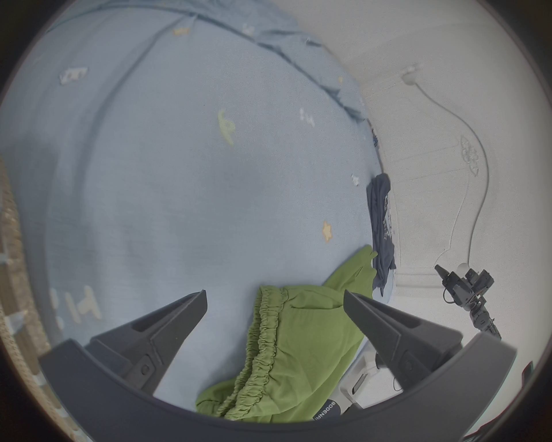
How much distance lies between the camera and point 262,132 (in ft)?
0.627

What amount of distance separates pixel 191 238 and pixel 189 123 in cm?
12.0

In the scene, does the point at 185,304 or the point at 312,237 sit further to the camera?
the point at 312,237

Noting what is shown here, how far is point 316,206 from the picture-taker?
9.81 inches

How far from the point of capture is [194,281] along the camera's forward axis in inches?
4.63

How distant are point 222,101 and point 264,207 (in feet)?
0.498

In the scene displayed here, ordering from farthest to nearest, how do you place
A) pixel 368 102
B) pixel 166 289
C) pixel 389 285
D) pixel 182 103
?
pixel 368 102
pixel 389 285
pixel 182 103
pixel 166 289

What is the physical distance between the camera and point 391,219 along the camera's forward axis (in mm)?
742

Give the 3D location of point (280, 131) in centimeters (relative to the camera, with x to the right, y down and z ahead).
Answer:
(0.7, -14.3, 21.6)

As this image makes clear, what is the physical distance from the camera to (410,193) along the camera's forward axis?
2.138 feet

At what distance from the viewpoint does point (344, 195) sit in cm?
33.3

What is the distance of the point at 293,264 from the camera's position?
198mm

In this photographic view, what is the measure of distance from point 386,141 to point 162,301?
1.165 m

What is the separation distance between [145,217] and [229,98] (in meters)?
0.181

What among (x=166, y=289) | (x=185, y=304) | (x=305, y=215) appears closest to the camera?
(x=185, y=304)

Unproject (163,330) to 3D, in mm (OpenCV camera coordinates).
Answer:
(-47, 45, 44)

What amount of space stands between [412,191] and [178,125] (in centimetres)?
101.1

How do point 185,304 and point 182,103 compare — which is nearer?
point 185,304

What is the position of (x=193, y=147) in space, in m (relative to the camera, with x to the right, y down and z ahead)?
(-0.083, -0.075, 0.130)

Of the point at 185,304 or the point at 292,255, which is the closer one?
the point at 185,304

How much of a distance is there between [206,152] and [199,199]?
0.170 ft

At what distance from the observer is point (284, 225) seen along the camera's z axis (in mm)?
196

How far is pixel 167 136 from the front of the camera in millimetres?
113
